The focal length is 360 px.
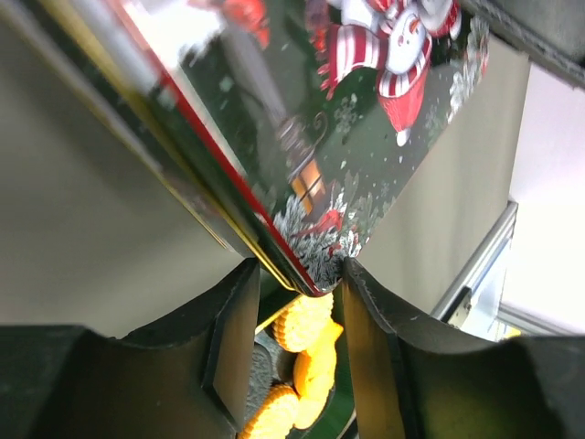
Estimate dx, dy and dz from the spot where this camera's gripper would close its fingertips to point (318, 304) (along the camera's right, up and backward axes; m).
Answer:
(0.013, -0.035, -0.081)

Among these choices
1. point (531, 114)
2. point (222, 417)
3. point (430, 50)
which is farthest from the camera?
point (531, 114)

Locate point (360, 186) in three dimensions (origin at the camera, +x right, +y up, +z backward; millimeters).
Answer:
(23, 12, -131)

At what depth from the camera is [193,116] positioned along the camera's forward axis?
7.5cm

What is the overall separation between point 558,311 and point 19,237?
864mm

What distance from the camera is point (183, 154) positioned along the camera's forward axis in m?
0.081

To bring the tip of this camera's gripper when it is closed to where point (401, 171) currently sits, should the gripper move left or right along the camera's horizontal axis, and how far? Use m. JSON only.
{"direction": "right", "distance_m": 0.043}

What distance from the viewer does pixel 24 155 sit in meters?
0.109

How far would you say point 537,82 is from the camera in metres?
0.497

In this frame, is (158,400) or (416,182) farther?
(416,182)

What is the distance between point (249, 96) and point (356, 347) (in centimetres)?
7.6

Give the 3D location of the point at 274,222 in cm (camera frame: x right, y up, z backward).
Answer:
(-0.6, -0.1, -10.2)

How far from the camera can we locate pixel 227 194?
3.53 inches

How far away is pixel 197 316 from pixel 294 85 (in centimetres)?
6.3

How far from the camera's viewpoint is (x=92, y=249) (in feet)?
0.433

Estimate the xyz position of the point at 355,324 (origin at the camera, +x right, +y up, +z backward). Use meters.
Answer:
(0.017, -0.031, -0.106)

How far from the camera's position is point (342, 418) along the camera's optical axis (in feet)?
1.020

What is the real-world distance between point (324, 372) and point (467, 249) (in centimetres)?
34.1

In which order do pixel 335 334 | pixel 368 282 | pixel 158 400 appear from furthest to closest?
pixel 335 334
pixel 368 282
pixel 158 400

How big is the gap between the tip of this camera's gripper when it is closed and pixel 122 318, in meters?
0.078

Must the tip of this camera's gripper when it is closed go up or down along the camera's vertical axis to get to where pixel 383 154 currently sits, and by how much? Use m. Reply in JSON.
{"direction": "up", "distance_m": 0.044}

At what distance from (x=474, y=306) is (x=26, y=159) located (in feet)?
2.130

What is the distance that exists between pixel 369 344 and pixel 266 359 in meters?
0.133

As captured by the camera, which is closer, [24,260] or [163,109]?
[163,109]

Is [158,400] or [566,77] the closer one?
[158,400]

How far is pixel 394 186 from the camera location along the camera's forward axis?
0.494ft

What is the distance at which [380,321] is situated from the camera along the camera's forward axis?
82 millimetres
